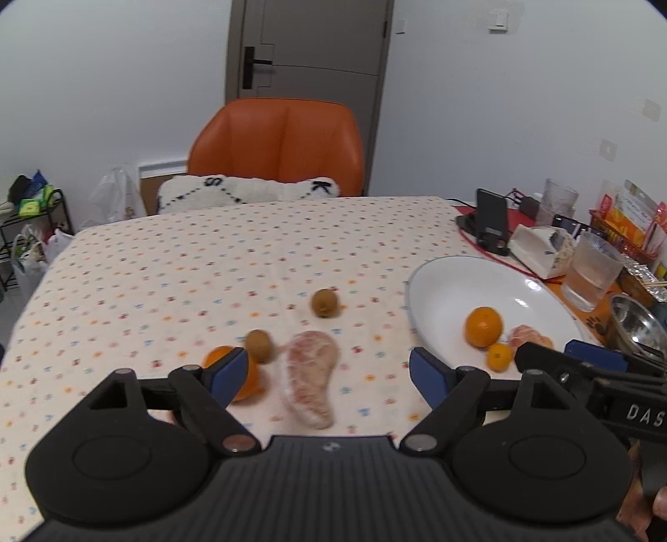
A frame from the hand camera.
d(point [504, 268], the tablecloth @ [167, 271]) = 16.1 in
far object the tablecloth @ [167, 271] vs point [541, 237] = point [541, 237]
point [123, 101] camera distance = 44.5 in
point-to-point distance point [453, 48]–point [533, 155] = 24.9 in
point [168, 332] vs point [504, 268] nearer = point [168, 332]
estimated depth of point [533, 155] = 31.8 in
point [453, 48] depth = 39.0 in
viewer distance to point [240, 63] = 49.3 in
